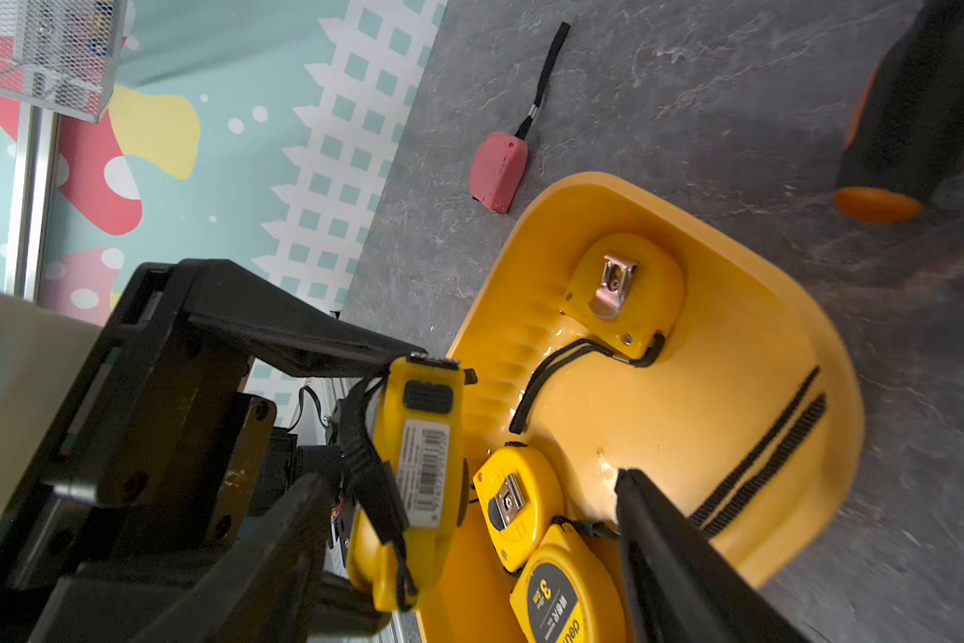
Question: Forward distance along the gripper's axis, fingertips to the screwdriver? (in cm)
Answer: That'd be 7.2 cm.

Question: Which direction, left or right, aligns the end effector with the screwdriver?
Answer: Right, that's it.

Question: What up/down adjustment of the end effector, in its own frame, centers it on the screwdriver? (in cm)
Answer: 7.0 cm up.

